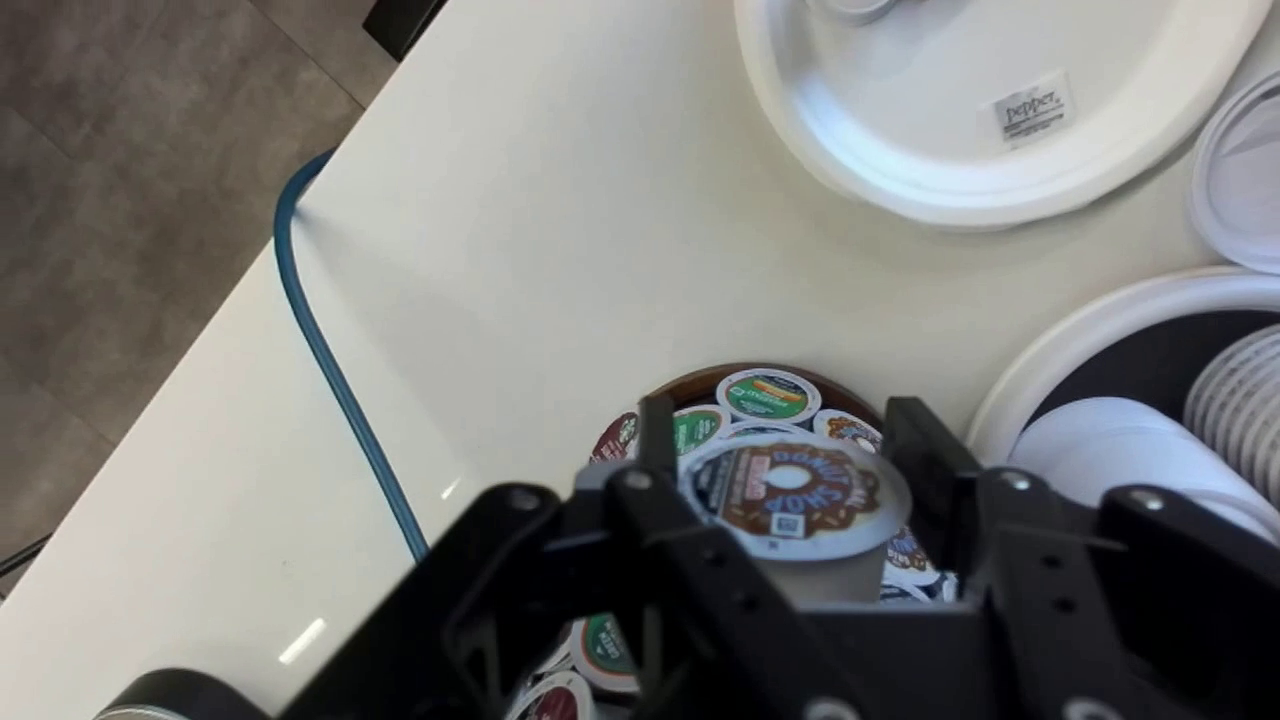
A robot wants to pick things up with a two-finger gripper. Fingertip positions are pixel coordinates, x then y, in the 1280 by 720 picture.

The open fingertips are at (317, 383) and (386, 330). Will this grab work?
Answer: Yes

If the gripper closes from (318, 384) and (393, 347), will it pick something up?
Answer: Yes

